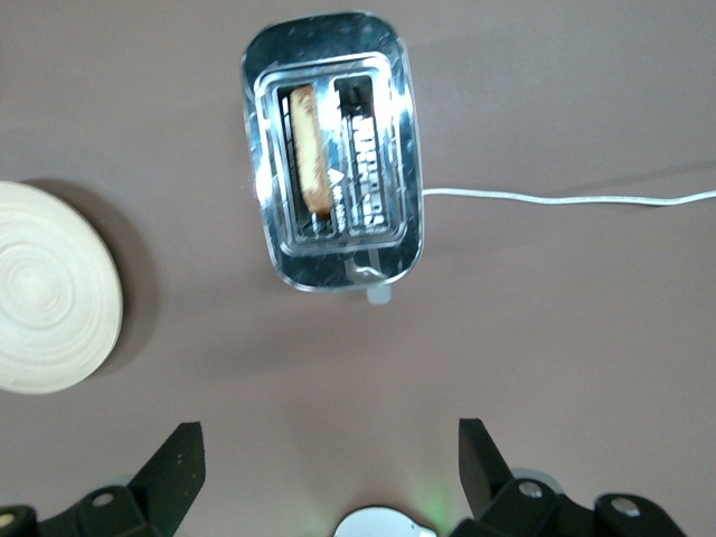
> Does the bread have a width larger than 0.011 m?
Yes
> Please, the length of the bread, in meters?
Approximately 0.117 m
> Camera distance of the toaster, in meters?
Approximately 0.399 m
